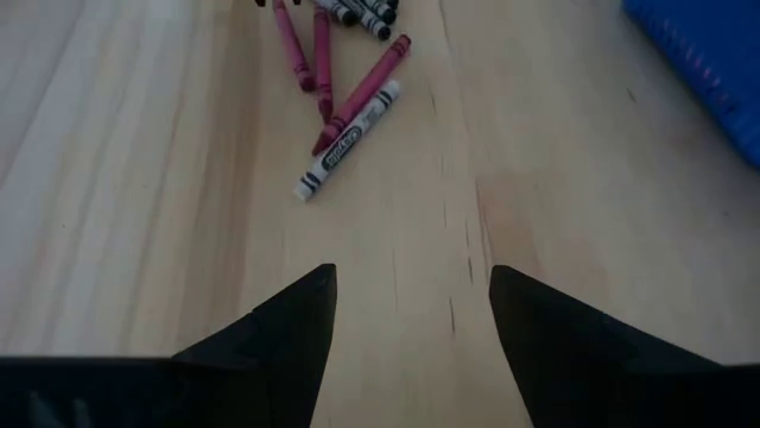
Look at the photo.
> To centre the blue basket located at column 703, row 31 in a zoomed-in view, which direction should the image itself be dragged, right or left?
left
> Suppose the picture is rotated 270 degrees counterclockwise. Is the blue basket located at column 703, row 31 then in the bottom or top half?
bottom
